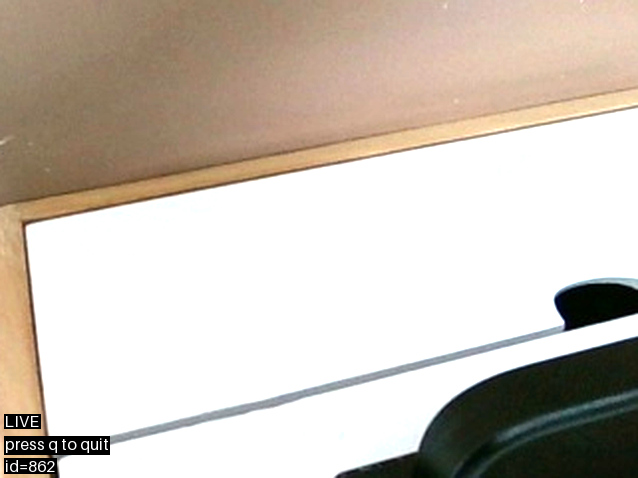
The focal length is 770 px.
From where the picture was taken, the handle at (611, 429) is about 175 mm away.
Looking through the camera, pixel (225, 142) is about 278 mm away.
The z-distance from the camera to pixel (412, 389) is 213 mm.
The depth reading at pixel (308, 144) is 292 mm.
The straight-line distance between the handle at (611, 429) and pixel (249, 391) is 89 mm.
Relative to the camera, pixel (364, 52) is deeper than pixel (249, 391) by 68 mm.
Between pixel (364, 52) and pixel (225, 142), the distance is 58 mm.
